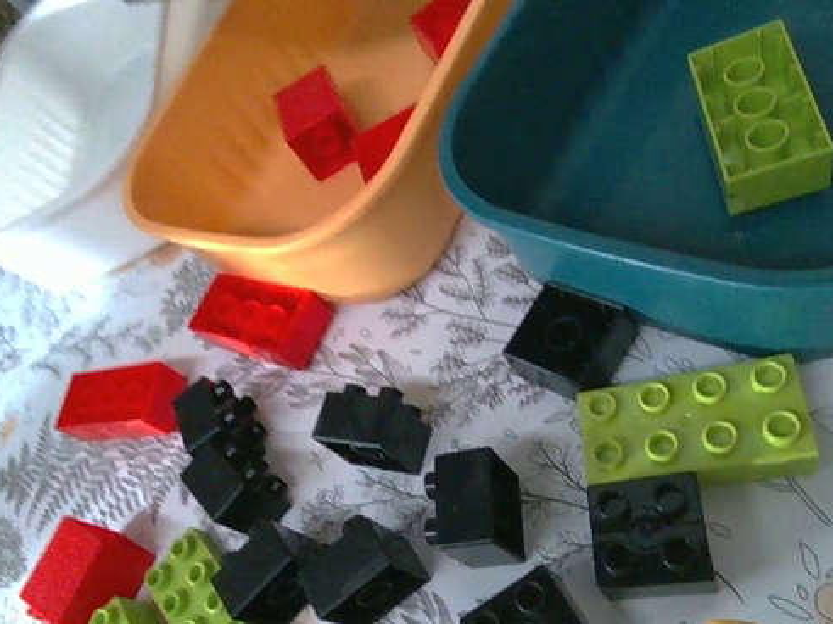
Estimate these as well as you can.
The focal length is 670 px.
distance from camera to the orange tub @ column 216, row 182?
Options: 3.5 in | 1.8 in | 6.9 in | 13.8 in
13.8 in
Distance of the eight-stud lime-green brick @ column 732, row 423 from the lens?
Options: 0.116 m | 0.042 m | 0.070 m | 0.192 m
0.192 m
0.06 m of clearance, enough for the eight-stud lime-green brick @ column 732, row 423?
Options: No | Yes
Yes
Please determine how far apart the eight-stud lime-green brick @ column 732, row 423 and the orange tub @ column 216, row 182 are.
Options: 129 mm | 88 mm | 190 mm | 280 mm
280 mm
